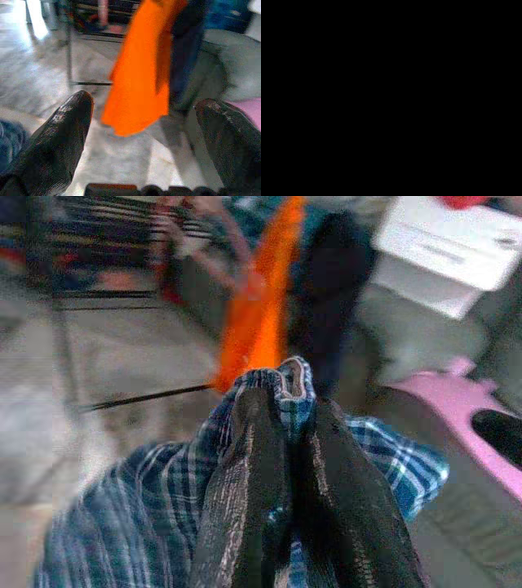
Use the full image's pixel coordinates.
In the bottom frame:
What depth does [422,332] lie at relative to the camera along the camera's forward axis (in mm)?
871

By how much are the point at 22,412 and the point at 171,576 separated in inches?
42.52

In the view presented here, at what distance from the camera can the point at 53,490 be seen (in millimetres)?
829

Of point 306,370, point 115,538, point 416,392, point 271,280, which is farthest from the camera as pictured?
point 416,392

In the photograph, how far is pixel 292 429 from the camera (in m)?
0.078

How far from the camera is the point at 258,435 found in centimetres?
6.9

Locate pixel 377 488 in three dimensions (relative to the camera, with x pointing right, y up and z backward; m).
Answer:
(0.021, -0.018, -0.062)

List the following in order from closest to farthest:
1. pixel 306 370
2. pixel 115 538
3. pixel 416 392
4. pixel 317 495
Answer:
pixel 317 495 < pixel 306 370 < pixel 115 538 < pixel 416 392

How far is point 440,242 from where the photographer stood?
3.094 ft

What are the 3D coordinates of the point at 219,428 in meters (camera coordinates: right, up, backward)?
(-0.016, -0.013, -0.116)

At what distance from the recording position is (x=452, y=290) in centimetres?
100.3

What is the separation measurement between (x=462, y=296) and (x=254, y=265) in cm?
70.0

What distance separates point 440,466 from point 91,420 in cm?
108.1

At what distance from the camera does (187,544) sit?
0.373 ft

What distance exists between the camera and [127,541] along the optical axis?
131 millimetres

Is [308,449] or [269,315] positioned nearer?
[308,449]

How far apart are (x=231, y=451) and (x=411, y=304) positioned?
1.044m

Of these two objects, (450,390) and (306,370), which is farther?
(450,390)

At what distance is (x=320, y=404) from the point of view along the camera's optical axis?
0.284 ft

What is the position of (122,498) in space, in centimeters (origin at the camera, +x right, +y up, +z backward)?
(-5.8, -4.3, -13.5)

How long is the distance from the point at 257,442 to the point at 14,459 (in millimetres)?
1038

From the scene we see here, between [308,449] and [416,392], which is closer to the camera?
[308,449]

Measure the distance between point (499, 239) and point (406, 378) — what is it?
47.8 centimetres
